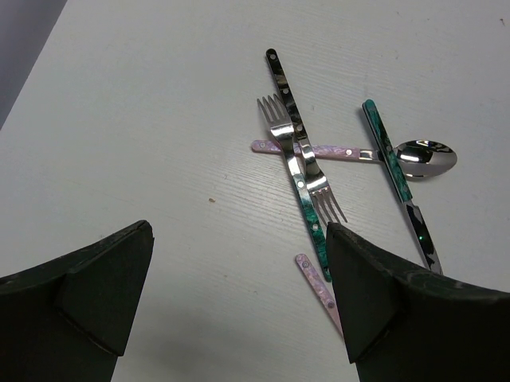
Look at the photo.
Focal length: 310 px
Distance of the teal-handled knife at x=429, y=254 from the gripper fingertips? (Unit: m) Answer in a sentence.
The gap between the jaw tips and the teal-handled knife at x=429, y=254 is about 0.254 metres.
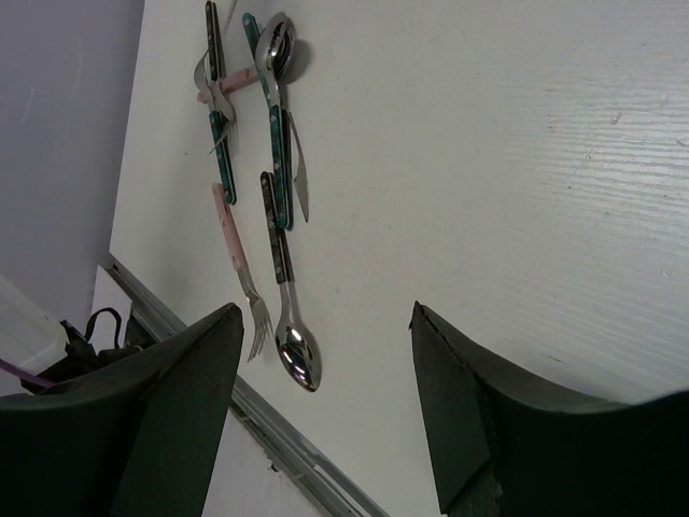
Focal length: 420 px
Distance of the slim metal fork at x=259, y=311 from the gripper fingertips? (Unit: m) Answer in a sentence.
The gap between the jaw tips and the slim metal fork at x=259, y=311 is about 0.279 metres.
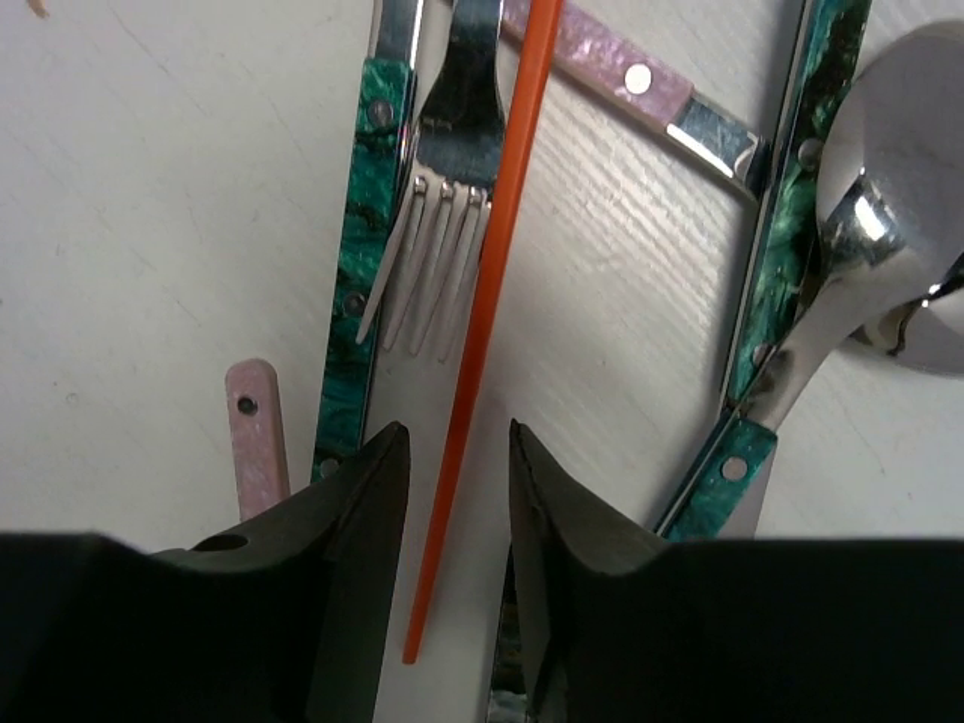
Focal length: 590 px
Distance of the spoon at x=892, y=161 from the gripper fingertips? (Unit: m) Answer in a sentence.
The gap between the jaw tips and the spoon at x=892, y=161 is about 0.115 metres.
